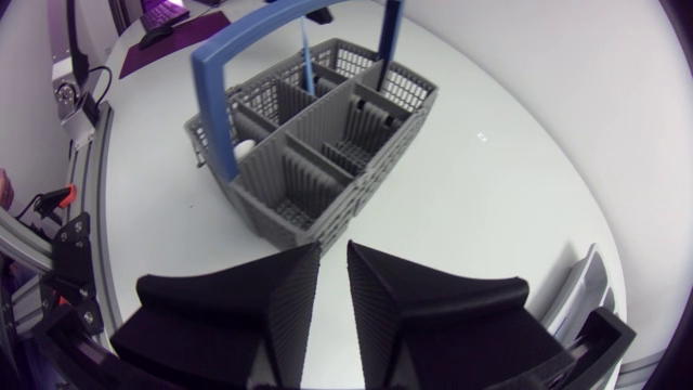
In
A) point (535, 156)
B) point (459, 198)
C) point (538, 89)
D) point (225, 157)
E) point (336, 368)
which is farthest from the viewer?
point (538, 89)

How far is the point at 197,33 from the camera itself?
0.526 m

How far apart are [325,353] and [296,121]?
22.0cm

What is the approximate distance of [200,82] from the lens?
4.10 inches

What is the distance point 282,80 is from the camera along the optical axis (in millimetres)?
248

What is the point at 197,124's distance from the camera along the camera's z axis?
0.209 meters

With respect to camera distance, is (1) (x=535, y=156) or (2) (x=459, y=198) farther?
(1) (x=535, y=156)

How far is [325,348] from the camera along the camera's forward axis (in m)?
0.203

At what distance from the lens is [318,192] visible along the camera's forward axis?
21.1 centimetres

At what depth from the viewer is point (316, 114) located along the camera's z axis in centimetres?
22.0

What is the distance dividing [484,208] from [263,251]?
0.975 feet

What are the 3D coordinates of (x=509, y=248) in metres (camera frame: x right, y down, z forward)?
(0.242, 0.093, 0.274)

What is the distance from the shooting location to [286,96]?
254 millimetres

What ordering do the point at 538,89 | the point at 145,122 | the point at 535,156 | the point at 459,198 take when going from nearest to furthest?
the point at 459,198, the point at 145,122, the point at 535,156, the point at 538,89

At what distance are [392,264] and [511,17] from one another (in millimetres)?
692

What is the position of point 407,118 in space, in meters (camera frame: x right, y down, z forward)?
(0.071, -0.064, 0.233)

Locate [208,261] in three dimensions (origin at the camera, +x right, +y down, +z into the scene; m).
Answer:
(-0.141, 0.087, 0.235)

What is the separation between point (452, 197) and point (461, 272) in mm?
104

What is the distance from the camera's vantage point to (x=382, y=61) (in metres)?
0.262

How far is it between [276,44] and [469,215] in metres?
0.510

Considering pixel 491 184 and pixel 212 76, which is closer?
pixel 212 76

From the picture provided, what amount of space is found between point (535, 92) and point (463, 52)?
0.803 ft

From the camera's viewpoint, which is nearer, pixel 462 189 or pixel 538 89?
pixel 462 189
